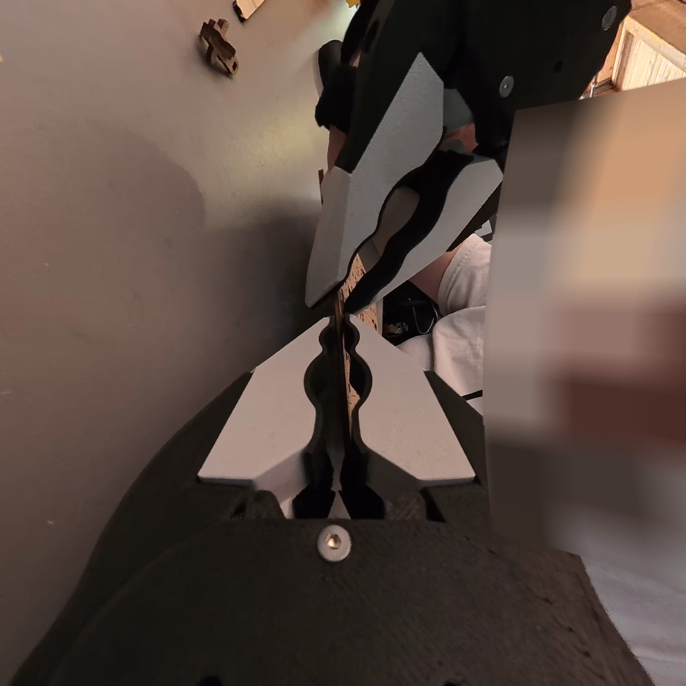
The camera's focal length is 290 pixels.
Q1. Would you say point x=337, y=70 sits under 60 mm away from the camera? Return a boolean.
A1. False

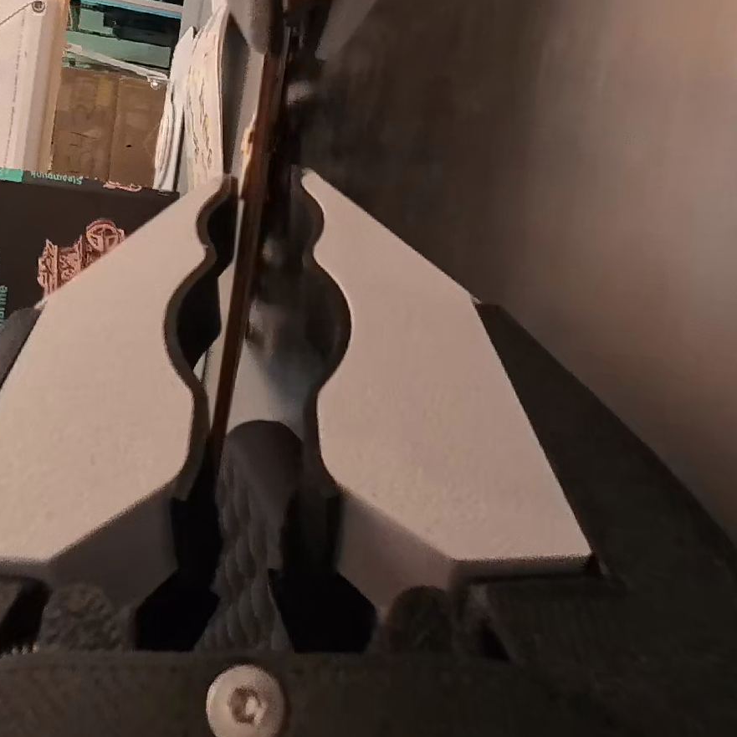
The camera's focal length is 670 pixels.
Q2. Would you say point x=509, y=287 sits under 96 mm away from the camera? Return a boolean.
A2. False

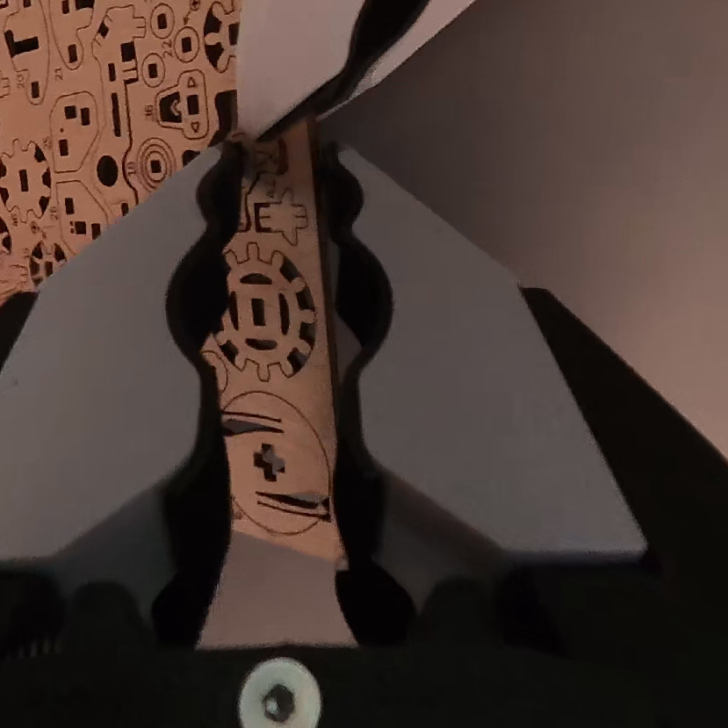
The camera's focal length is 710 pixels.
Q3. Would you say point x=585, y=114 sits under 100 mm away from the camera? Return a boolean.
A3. False

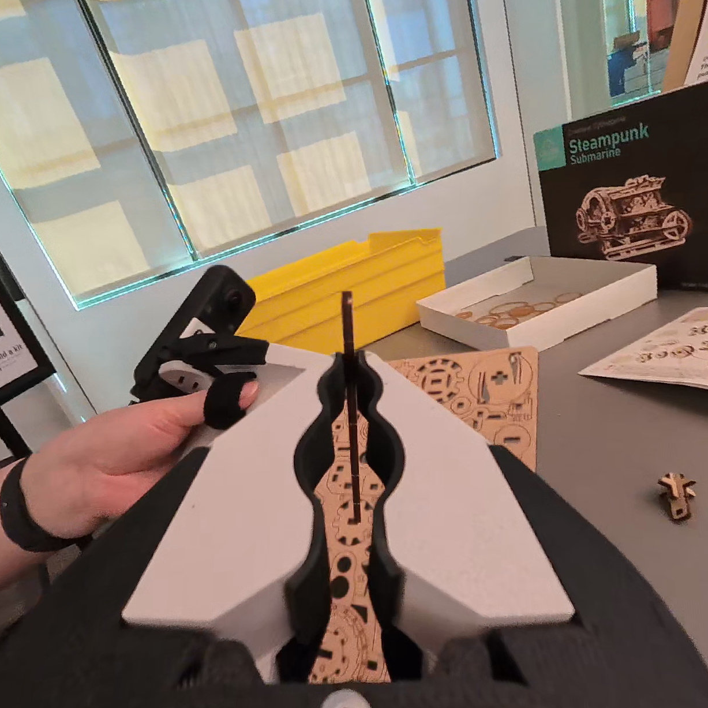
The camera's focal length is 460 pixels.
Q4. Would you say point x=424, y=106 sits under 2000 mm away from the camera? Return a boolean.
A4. False

